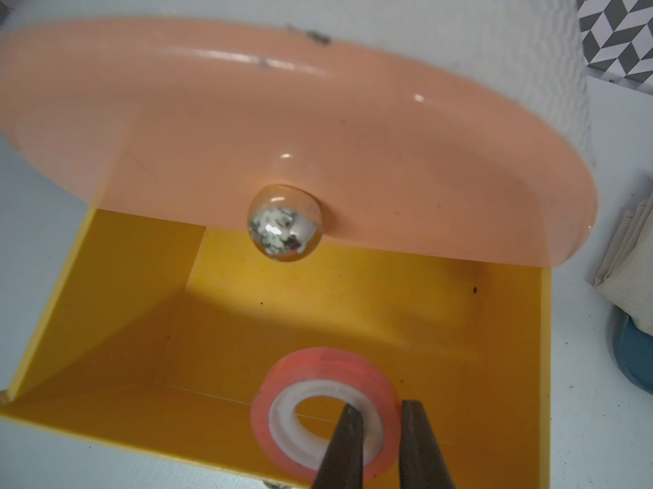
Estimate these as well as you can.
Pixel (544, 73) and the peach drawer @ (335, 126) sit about 4.8 cm from each other.
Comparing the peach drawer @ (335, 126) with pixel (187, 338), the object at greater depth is pixel (187, 338).
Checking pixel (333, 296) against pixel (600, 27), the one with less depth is pixel (333, 296).
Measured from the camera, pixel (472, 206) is 6.8 cm away.
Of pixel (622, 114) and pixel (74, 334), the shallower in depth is pixel (74, 334).
